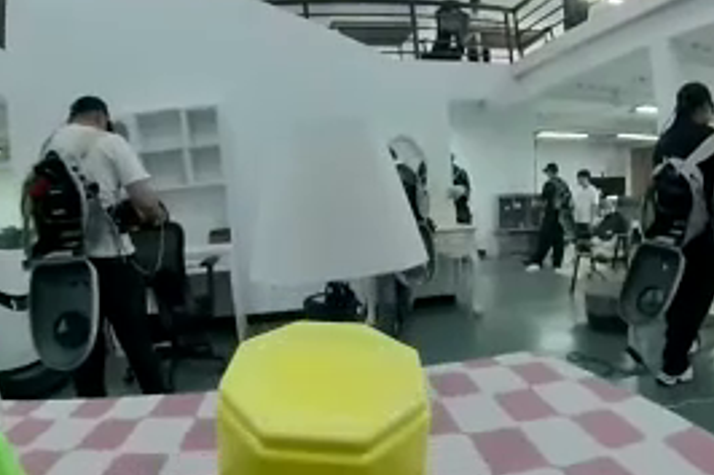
What does the white-shaded lamp measure across?

156 mm

which one is more distant the white-shaded lamp or the yellow cup @ (320, 406)

the white-shaded lamp

